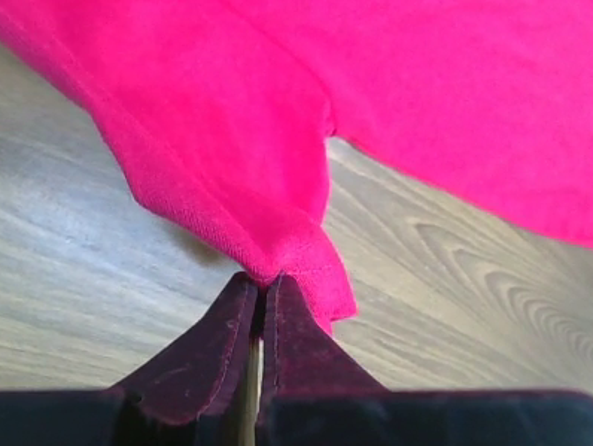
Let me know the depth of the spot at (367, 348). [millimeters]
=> 363
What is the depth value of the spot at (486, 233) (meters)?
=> 0.385
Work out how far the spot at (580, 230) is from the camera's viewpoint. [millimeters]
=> 431
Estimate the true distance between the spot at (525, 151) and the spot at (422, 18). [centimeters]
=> 12.8
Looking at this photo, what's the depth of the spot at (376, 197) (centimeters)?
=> 31.9
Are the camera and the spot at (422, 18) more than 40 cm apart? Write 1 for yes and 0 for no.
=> 0
